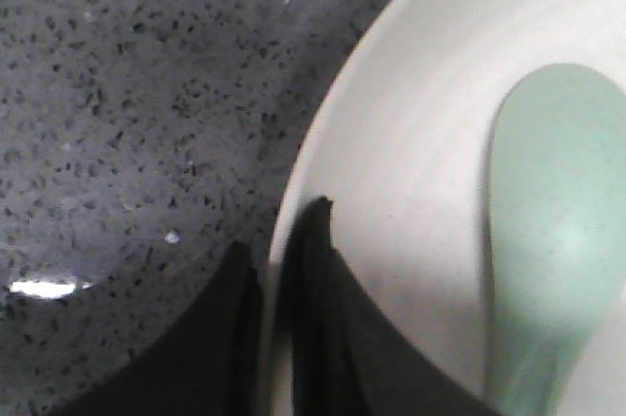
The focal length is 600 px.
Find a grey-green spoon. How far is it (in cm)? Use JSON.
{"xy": [570, 164], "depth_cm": 14.8}
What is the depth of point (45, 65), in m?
0.14
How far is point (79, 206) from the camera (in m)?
0.14
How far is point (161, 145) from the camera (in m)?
0.14
